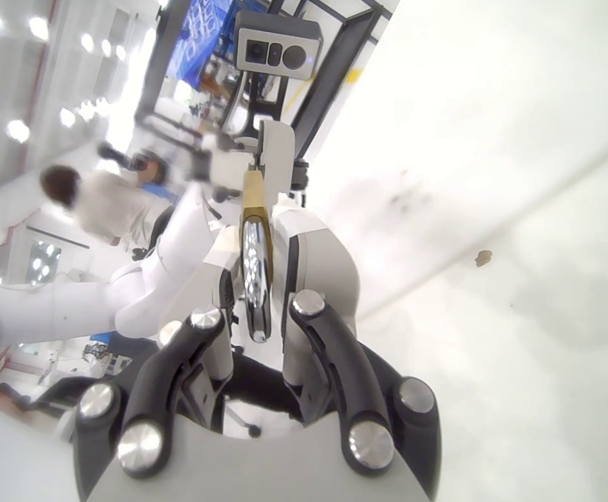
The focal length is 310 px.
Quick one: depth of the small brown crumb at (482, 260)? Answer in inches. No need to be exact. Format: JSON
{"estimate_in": 10}
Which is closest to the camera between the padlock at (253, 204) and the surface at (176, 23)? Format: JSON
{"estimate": "padlock at (253, 204)"}
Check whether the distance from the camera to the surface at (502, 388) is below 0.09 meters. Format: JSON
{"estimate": false}
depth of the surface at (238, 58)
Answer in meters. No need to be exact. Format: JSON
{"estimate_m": 0.22}
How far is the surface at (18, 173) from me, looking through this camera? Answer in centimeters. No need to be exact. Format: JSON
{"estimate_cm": 374}
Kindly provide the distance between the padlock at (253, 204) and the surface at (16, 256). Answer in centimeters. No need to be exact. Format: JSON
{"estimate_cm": 545}
